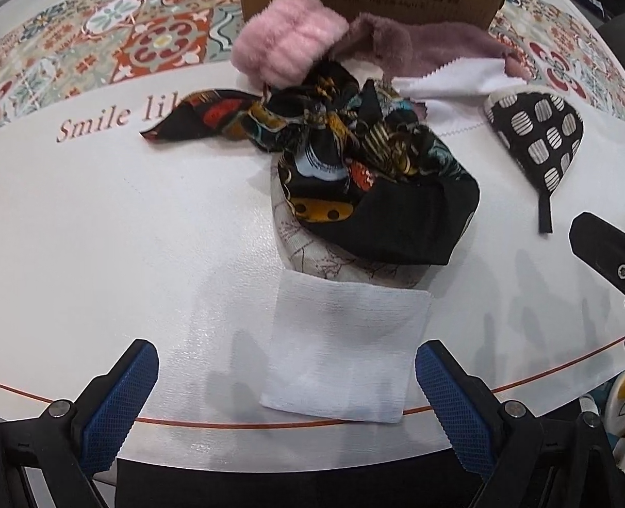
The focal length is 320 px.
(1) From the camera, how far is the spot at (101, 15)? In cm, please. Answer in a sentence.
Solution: The spot at (101, 15) appears at a camera distance of 24.9 cm.
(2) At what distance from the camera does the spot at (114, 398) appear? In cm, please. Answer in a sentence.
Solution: The camera sees the spot at (114, 398) at a depth of 7.0 cm.
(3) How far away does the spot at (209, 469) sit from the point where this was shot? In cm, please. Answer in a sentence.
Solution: The photo places the spot at (209, 469) at a depth of 14.9 cm.
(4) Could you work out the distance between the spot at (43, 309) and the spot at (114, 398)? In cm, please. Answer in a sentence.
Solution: A straight line from the spot at (43, 309) to the spot at (114, 398) would be 16.8 cm long.
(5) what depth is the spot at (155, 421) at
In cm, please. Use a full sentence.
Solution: The distance between the camera and the spot at (155, 421) comes out to 15.5 cm.
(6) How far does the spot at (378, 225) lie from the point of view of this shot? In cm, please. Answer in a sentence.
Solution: Relative to the camera, the spot at (378, 225) sits at a depth of 14.9 cm.
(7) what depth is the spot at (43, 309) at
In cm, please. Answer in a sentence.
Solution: Measured from the camera, the spot at (43, 309) is 16.6 cm away.
